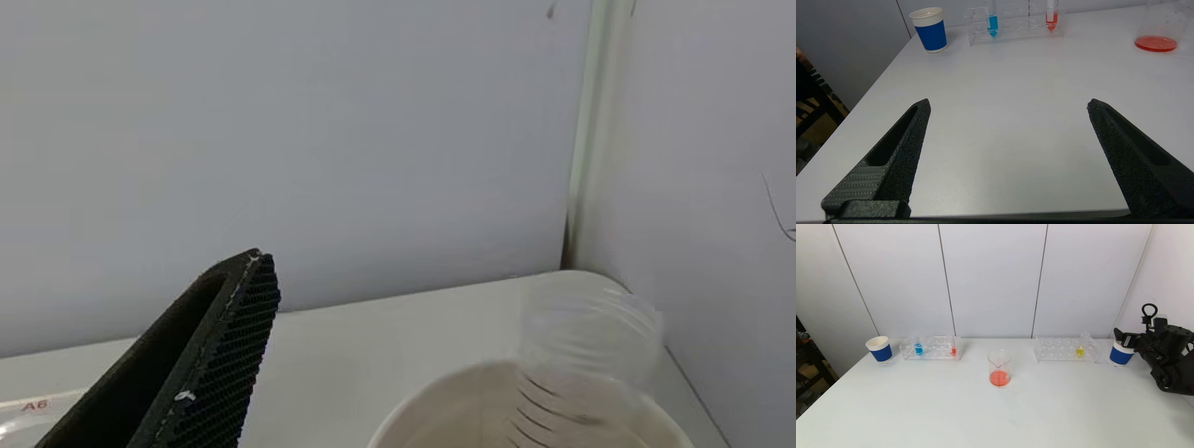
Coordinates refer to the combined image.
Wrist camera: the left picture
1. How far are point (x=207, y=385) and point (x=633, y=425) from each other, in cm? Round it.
about 11 centimeters
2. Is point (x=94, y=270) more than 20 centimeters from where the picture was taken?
yes
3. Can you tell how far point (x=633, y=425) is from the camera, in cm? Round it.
about 16 centimeters
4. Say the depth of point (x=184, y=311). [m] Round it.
about 0.11 meters
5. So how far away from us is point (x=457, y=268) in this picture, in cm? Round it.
about 36 centimeters
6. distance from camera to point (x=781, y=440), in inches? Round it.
about 9 inches
